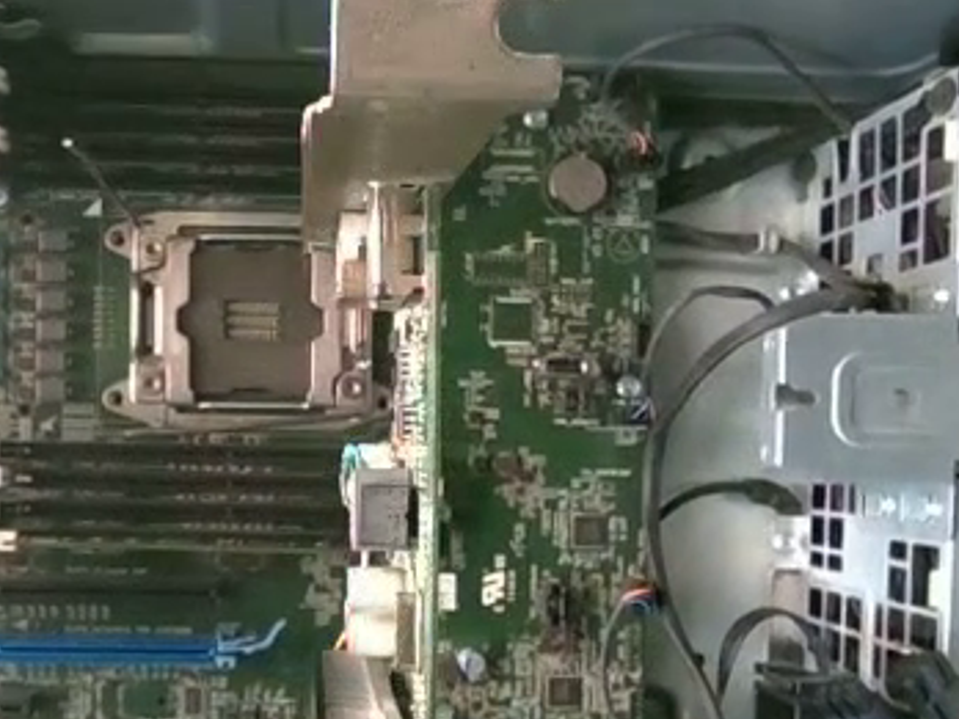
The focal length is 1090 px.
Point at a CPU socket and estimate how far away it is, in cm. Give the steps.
Position in the image: (246, 334)
Edge pixels: (133, 320), (367, 320)
Span in the image = 367 − 133 = 234 px
Physical span ≈ 8.1 cm
Distance = focal length × physical span / span in the image = 1090 × 8.1 / 234 = 37.7 cm
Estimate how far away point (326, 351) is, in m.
0.378
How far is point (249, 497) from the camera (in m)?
0.381
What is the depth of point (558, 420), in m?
0.386
